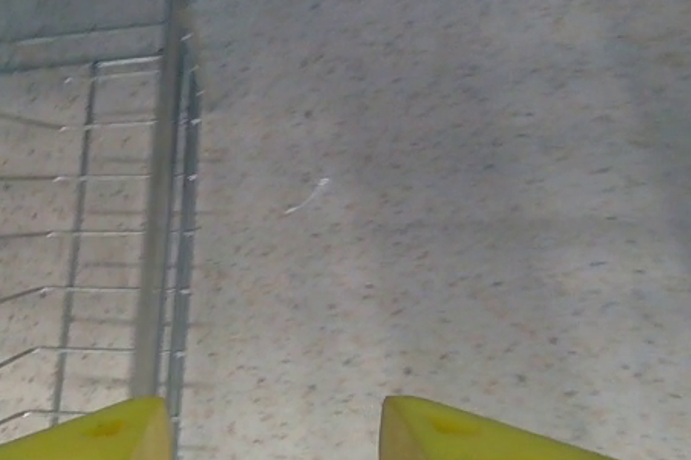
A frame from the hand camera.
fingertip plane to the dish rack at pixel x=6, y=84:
312 millimeters
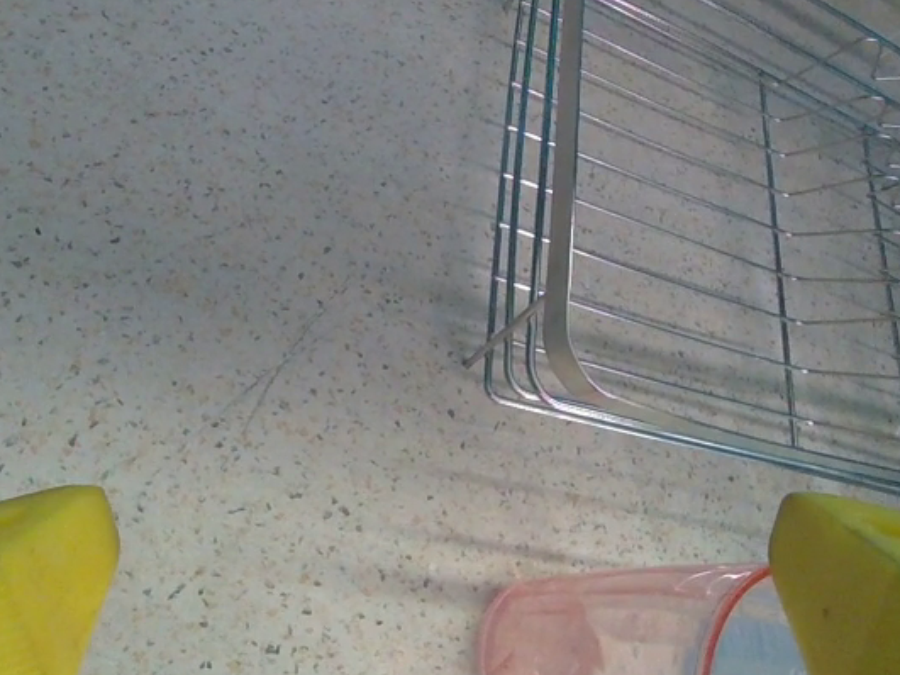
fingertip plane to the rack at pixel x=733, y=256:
325 millimeters
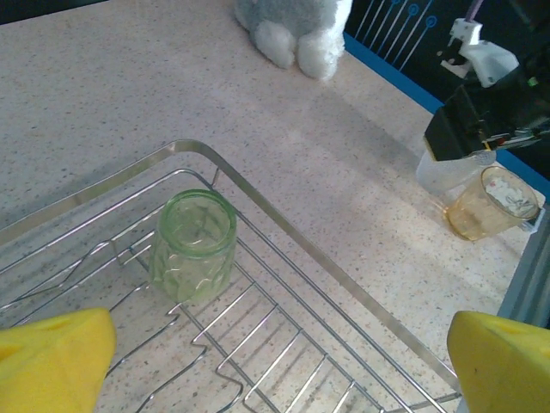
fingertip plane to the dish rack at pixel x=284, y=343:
152 millimeters
